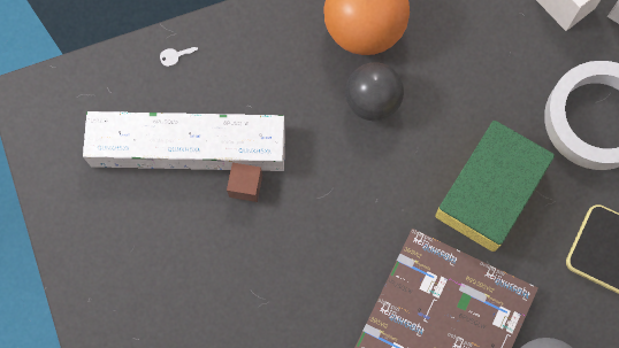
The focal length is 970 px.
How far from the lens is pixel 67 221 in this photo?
94.4cm

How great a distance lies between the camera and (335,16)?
93.1 centimetres

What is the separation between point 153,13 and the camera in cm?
174.7

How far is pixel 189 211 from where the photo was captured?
94.5 cm

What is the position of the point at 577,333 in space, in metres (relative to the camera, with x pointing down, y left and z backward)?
(0.150, -0.250, -0.910)

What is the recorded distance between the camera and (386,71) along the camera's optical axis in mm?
926

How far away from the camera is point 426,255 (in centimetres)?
92.0

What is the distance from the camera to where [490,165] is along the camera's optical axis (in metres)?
0.913

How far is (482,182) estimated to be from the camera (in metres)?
0.909

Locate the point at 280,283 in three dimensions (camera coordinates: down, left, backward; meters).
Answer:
(0.105, 0.028, -0.926)

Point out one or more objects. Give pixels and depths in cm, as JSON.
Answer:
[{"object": "key", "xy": [174, 55], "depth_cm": 98.6}]

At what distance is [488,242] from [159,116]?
0.336m
